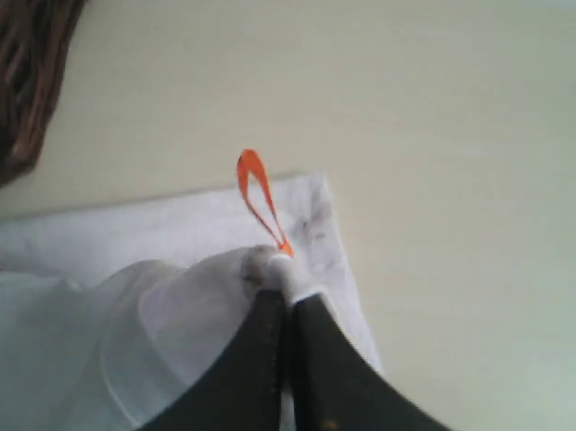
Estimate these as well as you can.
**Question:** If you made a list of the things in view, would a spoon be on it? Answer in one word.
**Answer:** No

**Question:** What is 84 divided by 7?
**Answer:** It is 12

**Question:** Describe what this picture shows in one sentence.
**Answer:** A dark gripper is over crumpled white cloth with a small orange loop on a pale surface, with part of something brown in the top left corner.

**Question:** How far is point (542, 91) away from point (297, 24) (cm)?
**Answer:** 20.1

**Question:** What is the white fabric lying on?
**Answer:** The white fabric is lying on a pale beige table.

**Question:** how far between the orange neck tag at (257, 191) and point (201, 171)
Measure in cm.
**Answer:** 3.8

